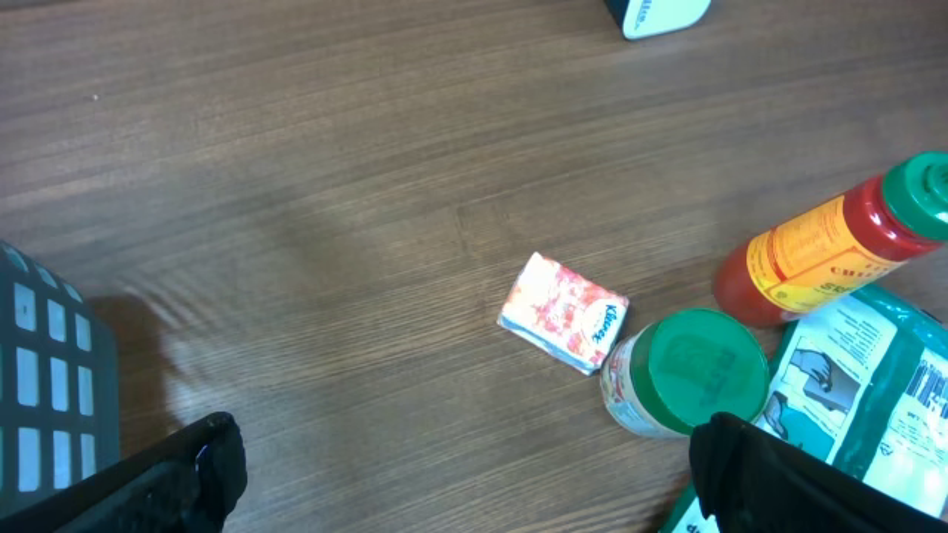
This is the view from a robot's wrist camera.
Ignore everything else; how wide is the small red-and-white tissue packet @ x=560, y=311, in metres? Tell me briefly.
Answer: To fit around the small red-and-white tissue packet @ x=560, y=311, the fingers should spread 0.074 m.
